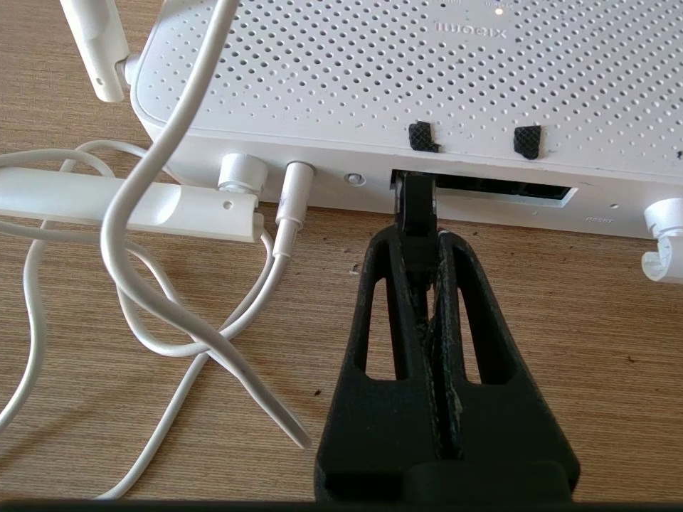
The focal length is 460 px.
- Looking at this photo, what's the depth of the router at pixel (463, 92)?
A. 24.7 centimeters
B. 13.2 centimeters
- B.
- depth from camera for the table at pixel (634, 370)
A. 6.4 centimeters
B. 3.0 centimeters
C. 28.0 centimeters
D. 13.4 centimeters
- D.
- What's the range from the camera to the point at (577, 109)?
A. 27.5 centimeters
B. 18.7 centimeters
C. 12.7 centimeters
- C.
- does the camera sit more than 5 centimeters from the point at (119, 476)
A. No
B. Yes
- B.
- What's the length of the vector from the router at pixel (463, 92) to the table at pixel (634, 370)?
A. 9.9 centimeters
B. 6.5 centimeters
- A.
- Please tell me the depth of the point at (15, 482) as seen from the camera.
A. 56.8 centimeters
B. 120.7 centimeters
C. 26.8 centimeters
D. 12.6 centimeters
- D.
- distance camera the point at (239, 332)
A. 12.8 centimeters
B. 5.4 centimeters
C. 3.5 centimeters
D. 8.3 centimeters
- A.
